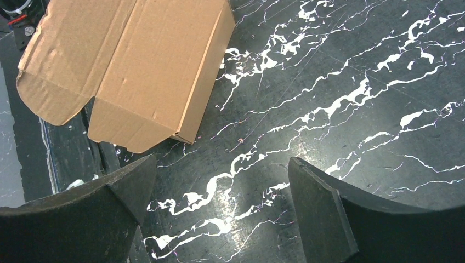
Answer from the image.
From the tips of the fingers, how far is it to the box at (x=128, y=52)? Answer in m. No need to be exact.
I estimate 0.13 m.
